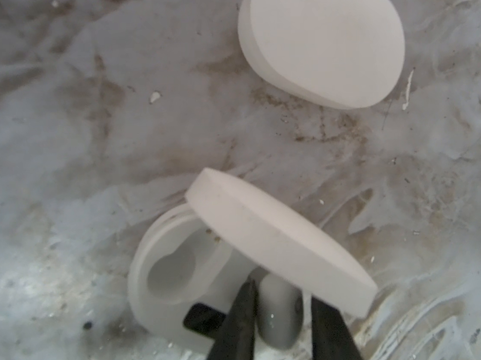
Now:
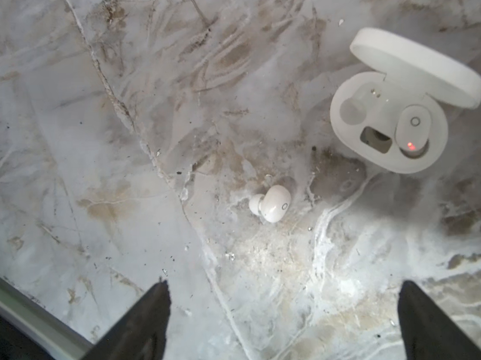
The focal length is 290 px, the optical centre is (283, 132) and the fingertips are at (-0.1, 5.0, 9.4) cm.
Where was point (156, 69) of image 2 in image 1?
out of view
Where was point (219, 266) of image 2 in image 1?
out of view
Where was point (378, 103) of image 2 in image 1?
[215, 256]
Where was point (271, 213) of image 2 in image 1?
out of view
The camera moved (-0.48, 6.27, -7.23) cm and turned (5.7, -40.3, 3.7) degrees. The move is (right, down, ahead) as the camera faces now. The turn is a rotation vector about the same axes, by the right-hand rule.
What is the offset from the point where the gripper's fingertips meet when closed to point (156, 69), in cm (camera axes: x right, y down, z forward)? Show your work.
Match in image 1: out of view, so can't triangulate
Depth ≈ 21.8 cm
Right of the camera ≈ -9.5 cm
Down from the camera ≈ -4.5 cm
From the fingertips = (right, down, depth) - fingertips = (-9.5, -4.5, 21.8) - (-0.1, 5.0, 9.4) = (-9.4, -9.5, 12.4) cm
Is that point where the fingertips would close? no
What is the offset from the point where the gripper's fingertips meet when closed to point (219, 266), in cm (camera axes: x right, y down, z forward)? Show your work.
Match in image 1: out of view, so can't triangulate
Depth ≈ 19.8 cm
Right of the camera ≈ -4.4 cm
Down from the camera ≈ 8.6 cm
From the fingertips = (right, down, depth) - fingertips = (-4.4, 8.6, 19.8) - (-0.1, 5.0, 9.4) = (-4.3, 3.6, 10.4) cm
Is that point where the fingertips would close? no
